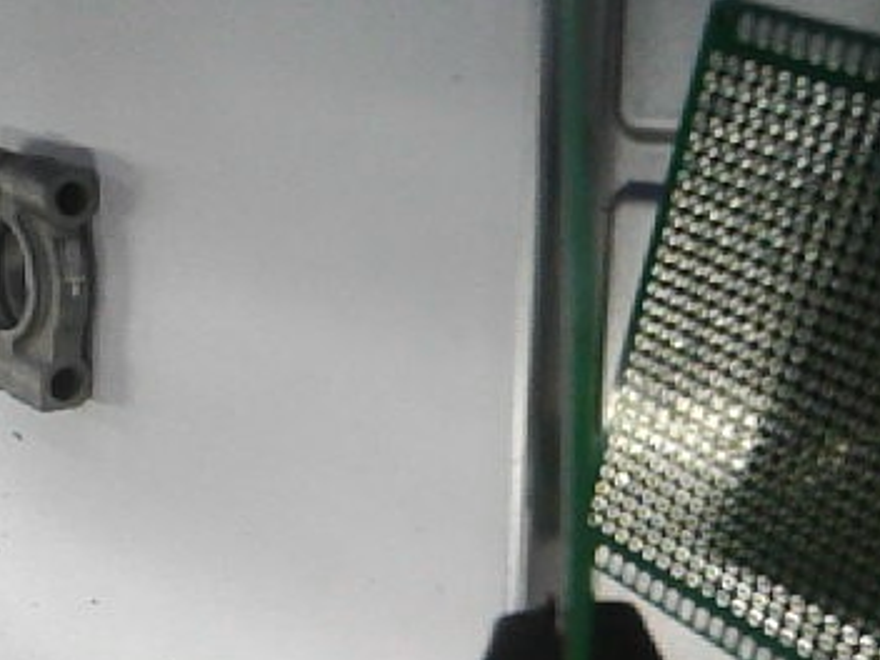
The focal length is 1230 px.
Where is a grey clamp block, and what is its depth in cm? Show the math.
Position in the image: (23, 343)
Edge pixels: (28, 403), (31, 156)
Apparent size = sqrt((31 - 28)**2 + (403 - 156)**2) = 247 px
True size ~ 5.3 cm
Distance = focal length * true size / apparent size = 1230 * 5.3 / 247 = 26.4 cm
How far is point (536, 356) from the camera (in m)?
0.17
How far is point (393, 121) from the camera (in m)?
0.20
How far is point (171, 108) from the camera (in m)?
0.24
